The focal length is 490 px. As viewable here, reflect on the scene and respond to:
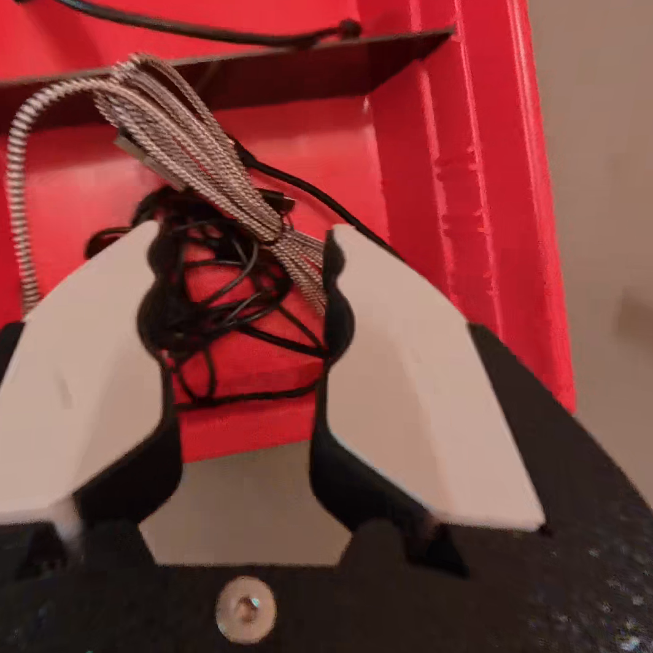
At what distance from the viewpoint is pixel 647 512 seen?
0.07 m

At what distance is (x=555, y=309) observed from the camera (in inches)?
6.77

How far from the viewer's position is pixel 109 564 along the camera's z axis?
56 mm

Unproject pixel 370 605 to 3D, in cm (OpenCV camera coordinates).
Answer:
(0.4, 2.7, 5.4)

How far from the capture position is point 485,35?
16.6 centimetres

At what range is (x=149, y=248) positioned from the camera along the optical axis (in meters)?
0.11

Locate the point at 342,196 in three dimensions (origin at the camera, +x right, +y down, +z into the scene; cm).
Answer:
(0.6, -6.8, 25.0)

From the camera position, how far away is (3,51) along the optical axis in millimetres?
198

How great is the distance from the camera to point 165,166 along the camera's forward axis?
17.2 centimetres

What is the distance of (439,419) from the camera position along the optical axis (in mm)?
79

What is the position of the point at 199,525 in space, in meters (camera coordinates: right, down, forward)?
(-0.067, 0.099, 0.258)

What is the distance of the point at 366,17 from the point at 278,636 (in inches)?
10.12

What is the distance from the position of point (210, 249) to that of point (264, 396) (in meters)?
0.07

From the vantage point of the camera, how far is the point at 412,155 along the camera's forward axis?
0.22 meters
